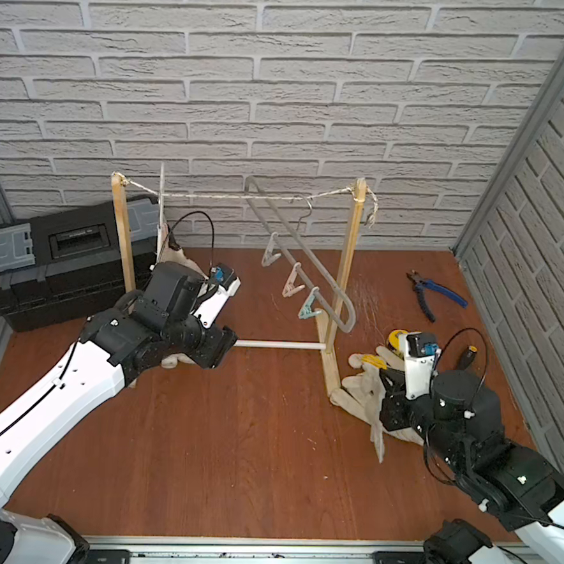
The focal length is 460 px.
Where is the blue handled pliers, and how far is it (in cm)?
(420, 284), 114.0 cm
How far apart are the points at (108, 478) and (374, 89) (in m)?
0.92
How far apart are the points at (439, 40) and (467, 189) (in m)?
0.40
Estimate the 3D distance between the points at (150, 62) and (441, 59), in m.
0.56
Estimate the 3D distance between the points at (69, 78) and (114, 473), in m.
0.77
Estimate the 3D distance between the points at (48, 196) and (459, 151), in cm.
98.1
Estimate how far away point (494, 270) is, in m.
1.13
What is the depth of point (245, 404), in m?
0.95
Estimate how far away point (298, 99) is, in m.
0.95
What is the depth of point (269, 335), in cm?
105.4
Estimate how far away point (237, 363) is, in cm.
102.1
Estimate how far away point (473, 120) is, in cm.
98.8
